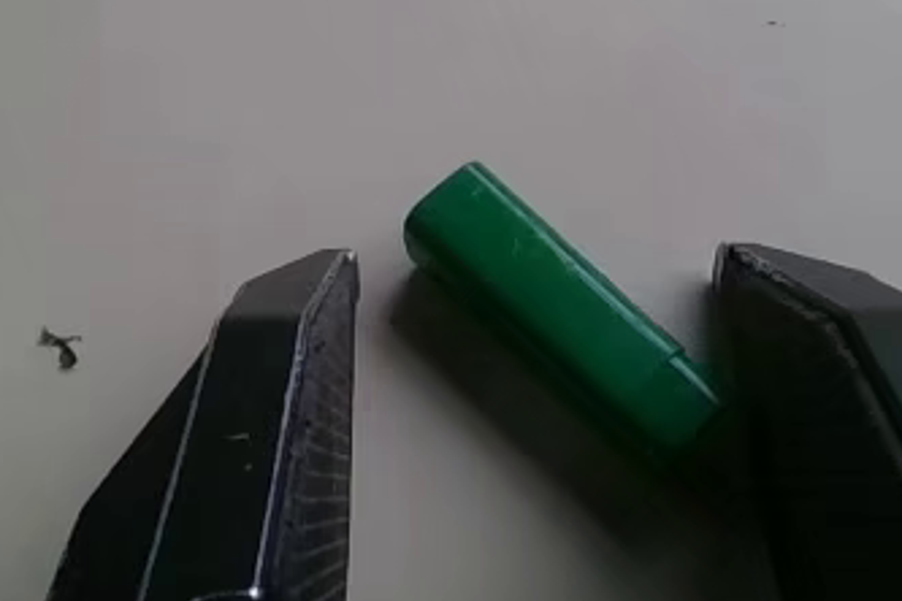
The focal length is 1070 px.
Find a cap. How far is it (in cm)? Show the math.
Position in the image: (556, 307)
Endpoints: (429, 196), (698, 436)
Apparent size = √((698 − 429)² + (436 − 196)²) = 361 px
Actual size ≈ 3.2 cm
Distance from the camera = focal length × actual size / apparent size = 1070 × 3.2 / 361 = 9.5 cm
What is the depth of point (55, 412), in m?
0.105
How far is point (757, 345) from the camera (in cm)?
9.2
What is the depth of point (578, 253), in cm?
10.7
